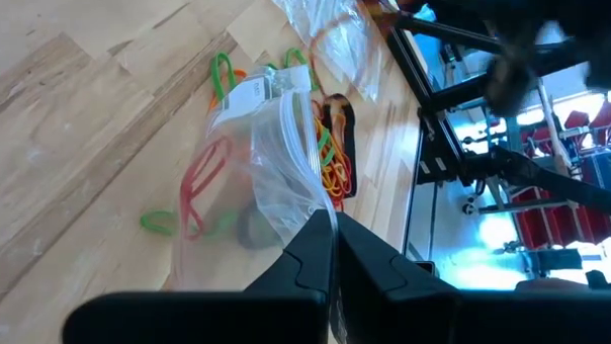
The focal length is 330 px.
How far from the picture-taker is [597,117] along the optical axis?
3276 mm

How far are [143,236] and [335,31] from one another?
16.37 inches

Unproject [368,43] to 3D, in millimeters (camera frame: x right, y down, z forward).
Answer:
(116, -237, 602)

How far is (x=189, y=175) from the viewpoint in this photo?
10.34 inches

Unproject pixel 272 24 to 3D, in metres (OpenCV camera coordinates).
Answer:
(-0.040, -0.177, 0.392)

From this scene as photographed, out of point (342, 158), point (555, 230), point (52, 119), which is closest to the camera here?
point (52, 119)

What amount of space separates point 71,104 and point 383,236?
0.414m

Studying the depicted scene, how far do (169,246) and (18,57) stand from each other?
150mm

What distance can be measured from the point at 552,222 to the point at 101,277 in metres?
4.348

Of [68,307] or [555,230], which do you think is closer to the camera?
[68,307]

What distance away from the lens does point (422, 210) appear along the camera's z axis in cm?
276.8

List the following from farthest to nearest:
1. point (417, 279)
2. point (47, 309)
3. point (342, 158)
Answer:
1. point (342, 158)
2. point (47, 309)
3. point (417, 279)

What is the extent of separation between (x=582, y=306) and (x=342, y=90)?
0.472m

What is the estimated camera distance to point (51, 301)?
0.180 m

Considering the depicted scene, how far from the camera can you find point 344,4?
21.80 inches

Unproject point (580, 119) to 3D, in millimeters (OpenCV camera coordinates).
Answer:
(2804, -533, 3337)

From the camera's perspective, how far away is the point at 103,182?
0.214 meters

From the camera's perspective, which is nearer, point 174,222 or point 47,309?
point 47,309

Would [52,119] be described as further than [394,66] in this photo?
No

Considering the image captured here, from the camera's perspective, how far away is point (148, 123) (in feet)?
0.808

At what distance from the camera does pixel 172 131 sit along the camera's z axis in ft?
0.855

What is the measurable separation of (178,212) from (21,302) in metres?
0.102

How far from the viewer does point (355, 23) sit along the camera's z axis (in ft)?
1.888
